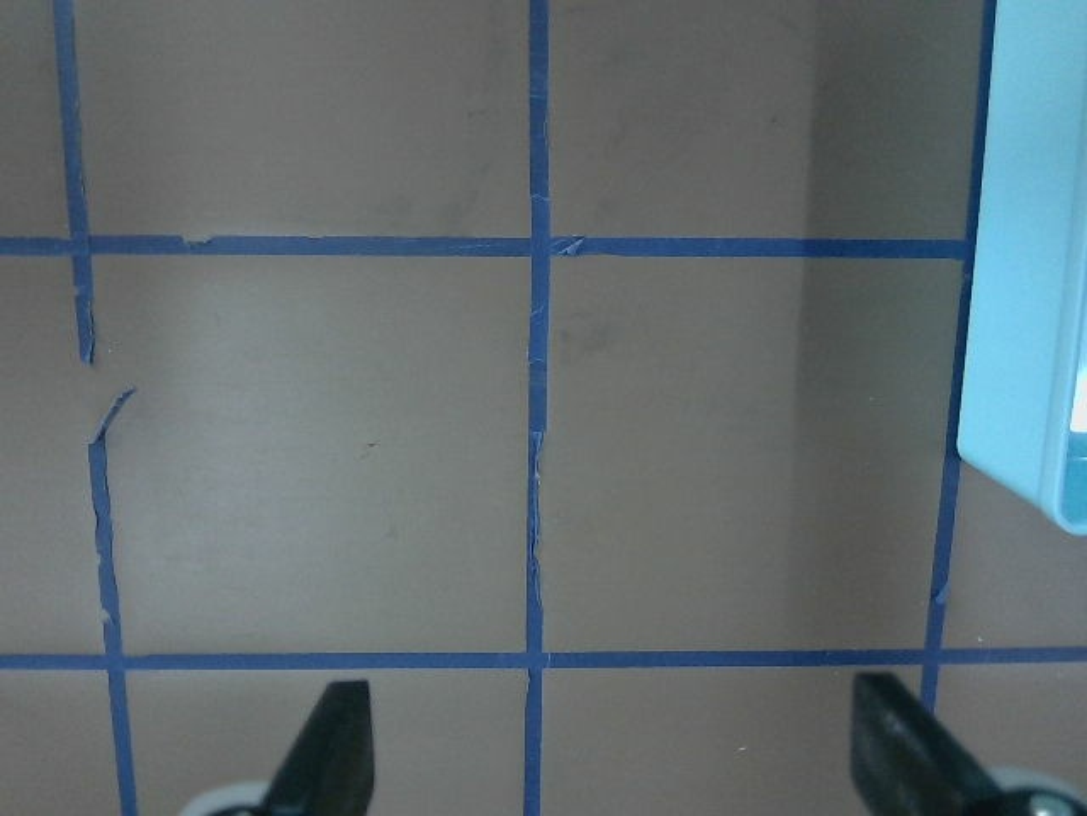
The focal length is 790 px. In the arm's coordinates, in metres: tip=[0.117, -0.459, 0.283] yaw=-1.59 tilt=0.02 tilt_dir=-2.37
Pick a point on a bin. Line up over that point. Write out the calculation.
Bin: pixel (1033, 255)
Where the gripper would land: (561, 455)
Error right in the picture ~ 0.225 m
Error up in the picture ~ 0.102 m
Picture right, in the arm's axes = (cos(yaw), sin(yaw)) = (cos(-1.59), sin(-1.59)) = (-0.019, -1.000)
Picture up, in the arm's axes = (-sin(yaw), cos(yaw)) = (1.000, -0.019)
Move = error right * picture right + error up * picture up = 0.225 * (-0.019, -1.000) + 0.102 * (1.000, -0.019) = (0.098, -0.227) m
Target = tip + move = (0.117, -0.459) + (0.098, -0.227) = (0.215, -0.686) m
Length of the move = sqrt(0.098**2 + (-0.227)**2) = 0.247 m
Lined up to begin with (within 0.02 m)? 0.247 >= 0.02, so no
